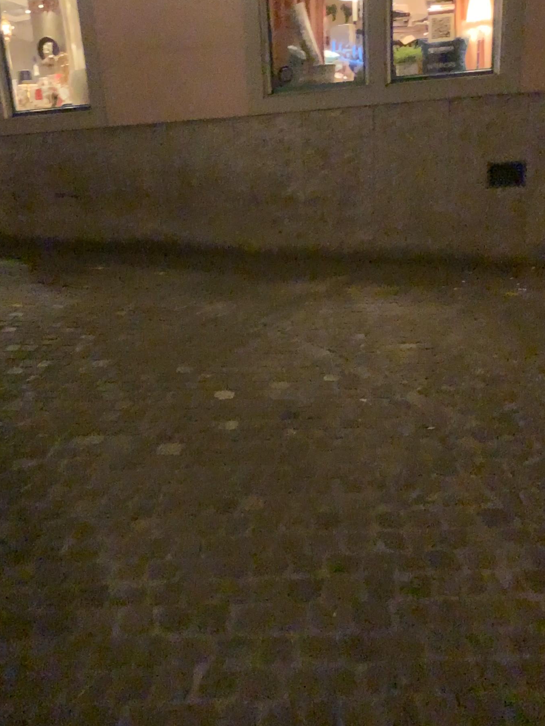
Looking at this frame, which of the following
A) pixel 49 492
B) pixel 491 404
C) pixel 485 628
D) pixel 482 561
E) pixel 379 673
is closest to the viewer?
pixel 379 673

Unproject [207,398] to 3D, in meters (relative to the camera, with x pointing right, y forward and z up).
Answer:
(-0.31, 3.07, -0.17)

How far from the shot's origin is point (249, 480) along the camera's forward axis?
7.82 ft

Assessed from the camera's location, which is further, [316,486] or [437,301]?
[437,301]

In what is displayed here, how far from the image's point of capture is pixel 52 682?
155 centimetres

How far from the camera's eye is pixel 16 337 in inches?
150

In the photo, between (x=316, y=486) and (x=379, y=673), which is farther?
(x=316, y=486)

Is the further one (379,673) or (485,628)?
(485,628)

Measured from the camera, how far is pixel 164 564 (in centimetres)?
194

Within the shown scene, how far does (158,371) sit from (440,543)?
183 centimetres

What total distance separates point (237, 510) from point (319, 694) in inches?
30.4

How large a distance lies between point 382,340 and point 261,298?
1179mm

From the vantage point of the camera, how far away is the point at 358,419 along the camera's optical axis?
2848mm

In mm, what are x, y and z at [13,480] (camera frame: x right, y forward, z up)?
(-974, 2407, -440)

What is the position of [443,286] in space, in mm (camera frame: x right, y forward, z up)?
(1280, 4832, 575)

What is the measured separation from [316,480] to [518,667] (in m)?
0.97

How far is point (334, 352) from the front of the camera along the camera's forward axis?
11.9 feet

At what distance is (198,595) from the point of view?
1.82m

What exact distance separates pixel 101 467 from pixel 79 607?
75 cm

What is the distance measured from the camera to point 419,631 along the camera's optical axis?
66.6 inches

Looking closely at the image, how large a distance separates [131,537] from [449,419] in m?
1.48

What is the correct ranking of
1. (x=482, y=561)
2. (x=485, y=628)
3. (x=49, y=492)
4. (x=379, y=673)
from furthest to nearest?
1. (x=49, y=492)
2. (x=482, y=561)
3. (x=485, y=628)
4. (x=379, y=673)

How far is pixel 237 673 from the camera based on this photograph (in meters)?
1.57
